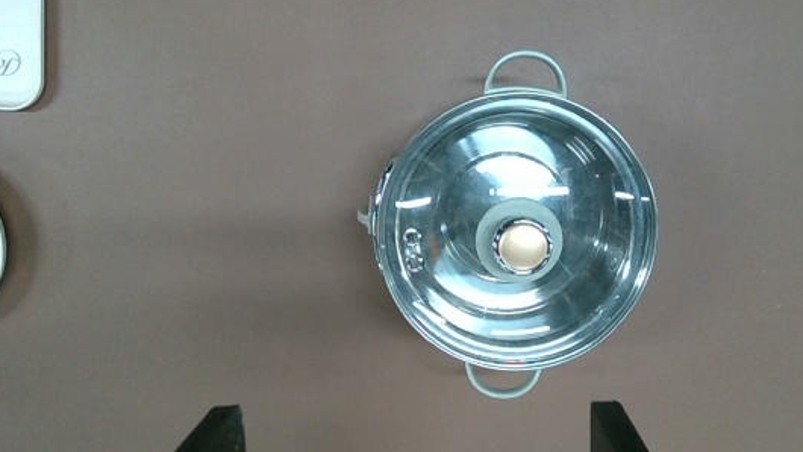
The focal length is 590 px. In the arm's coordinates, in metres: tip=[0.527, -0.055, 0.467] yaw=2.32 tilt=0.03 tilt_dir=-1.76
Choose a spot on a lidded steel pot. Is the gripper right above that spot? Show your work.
Lidded steel pot: pixel (521, 243)
Where the gripper would land: (449, 223)
Error right in the picture ≈ 0.058 m
Error up in the picture ≈ -0.002 m
Picture right, in the arm's axes = (cos(yaw), sin(yaw)) = (cos(2.32), sin(2.32)) = (-0.681, 0.732)
Picture up, in the arm's axes = (-sin(yaw), cos(yaw)) = (-0.732, -0.681)
Move = error right × picture right + error up × picture up = 0.058 × (-0.681, 0.732) + (-0.002) × (-0.732, -0.681) = (-0.038, 0.044) m
New position = tip + move = (0.527, -0.055) + (-0.038, 0.044) = (0.489, -0.011) m
Length of the move = √((-0.038)² + 0.044²) = 0.058 m
Lined up (within 0.02 m)? 0.058 ≥ 0.02, so no
